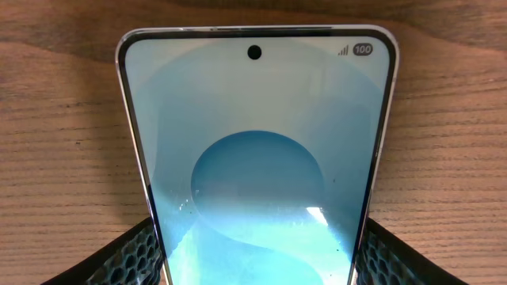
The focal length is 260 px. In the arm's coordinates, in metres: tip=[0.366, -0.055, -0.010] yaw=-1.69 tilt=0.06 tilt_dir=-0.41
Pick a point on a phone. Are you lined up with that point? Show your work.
Phone: at (257, 101)
Where the gripper would land: (252, 233)
Error right in the picture ~ 0.002 m
Error up in the picture ~ 0.052 m
Picture right, in the arm's axes = (cos(yaw), sin(yaw)) = (cos(-1.69), sin(-1.69)) = (-0.119, -0.993)
Picture up, in the arm's axes = (-sin(yaw), cos(yaw)) = (0.993, -0.119)
Move = error right * picture right + error up * picture up = 0.002 * (-0.119, -0.993) + 0.052 * (0.993, -0.119) = (0.051, -0.008) m
Target = tip + move = (0.366, -0.055) + (0.051, -0.008) = (0.417, -0.063) m
Length of the move = sqrt(0.051**2 + (-0.008)**2) = 0.052 m
Lined up (within 0.02 m)? 0.052 >= 0.02, so no
